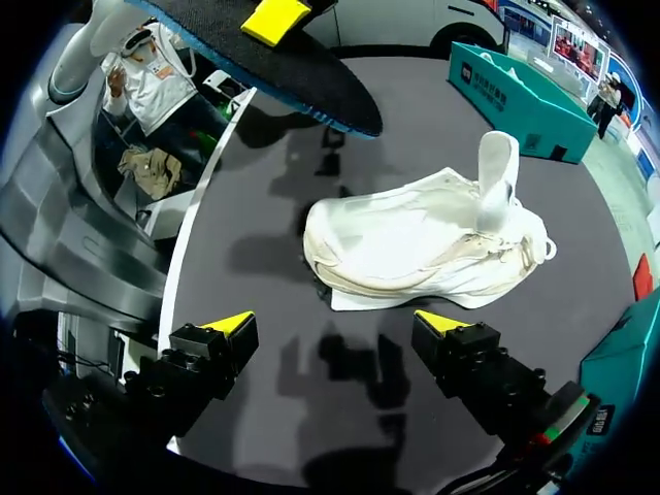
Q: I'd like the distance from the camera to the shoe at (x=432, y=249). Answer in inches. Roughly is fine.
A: 6 inches
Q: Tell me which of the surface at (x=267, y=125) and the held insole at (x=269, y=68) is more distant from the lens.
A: the surface at (x=267, y=125)
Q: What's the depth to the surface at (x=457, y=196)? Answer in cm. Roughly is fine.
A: 16 centimetres
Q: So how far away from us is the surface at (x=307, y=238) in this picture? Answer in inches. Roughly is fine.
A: 6 inches
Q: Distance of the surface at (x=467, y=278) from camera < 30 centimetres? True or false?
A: true
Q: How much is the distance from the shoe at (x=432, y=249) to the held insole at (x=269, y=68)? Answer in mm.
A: 148 millimetres
